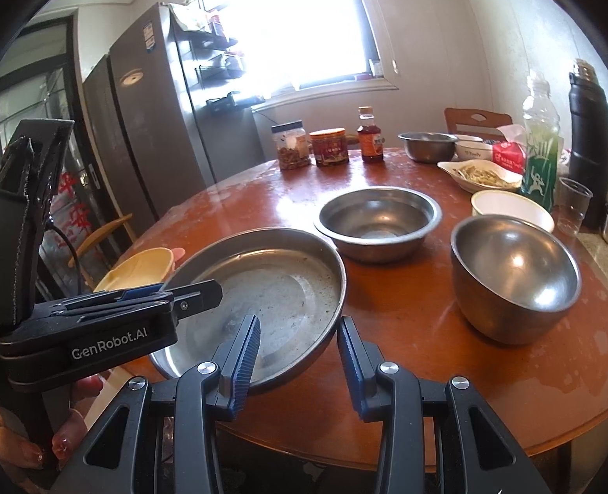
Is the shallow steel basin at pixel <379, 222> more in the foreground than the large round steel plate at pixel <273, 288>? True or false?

False.

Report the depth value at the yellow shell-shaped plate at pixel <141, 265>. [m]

Approximately 0.302 m.

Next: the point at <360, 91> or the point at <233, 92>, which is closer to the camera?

The point at <233, 92>.

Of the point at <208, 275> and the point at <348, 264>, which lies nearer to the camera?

The point at <208, 275>.

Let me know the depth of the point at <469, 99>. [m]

Approximately 0.983 m.

